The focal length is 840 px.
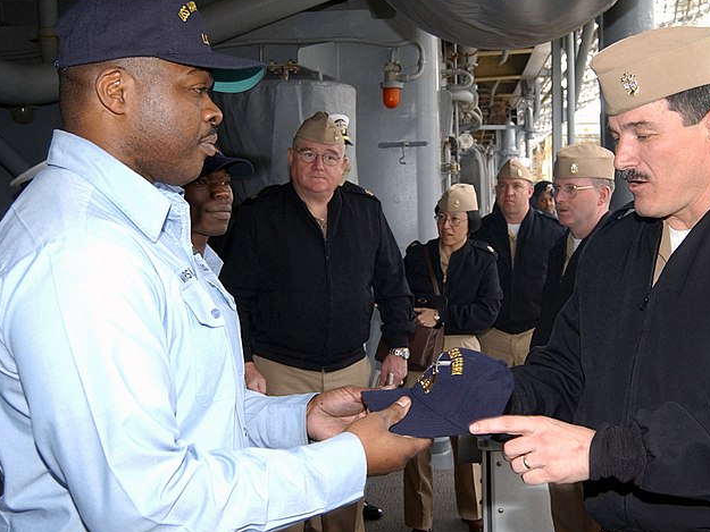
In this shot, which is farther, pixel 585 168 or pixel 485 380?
pixel 585 168

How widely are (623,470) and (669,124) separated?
79cm

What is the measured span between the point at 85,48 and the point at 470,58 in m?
10.7

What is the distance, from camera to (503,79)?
54.0 feet

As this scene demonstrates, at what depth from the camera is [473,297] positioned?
483 centimetres

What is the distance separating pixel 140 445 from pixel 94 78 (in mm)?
668

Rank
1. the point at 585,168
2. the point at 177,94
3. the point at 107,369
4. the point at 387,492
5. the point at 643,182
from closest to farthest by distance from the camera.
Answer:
the point at 107,369 → the point at 177,94 → the point at 643,182 → the point at 585,168 → the point at 387,492

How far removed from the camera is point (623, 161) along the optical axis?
6.44 feet

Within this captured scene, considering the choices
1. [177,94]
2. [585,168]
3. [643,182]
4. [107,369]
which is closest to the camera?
[107,369]

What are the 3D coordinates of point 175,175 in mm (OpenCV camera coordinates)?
(-351, -178, 1645)

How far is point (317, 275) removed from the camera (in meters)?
3.93

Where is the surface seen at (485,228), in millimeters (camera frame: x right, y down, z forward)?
(845, -242, 5384)

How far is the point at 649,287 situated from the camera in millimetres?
1967

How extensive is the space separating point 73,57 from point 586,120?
30.3 metres

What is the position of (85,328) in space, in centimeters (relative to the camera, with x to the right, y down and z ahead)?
(-41, 9, 127)

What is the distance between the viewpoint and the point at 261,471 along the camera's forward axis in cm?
143

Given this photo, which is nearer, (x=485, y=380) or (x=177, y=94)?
(x=177, y=94)

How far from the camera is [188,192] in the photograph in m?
3.82

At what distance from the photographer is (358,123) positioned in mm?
6421

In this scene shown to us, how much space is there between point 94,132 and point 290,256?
239cm

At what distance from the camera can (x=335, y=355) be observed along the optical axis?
3.98m

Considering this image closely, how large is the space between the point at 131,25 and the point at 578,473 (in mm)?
1215

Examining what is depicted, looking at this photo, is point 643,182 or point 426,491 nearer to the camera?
point 643,182
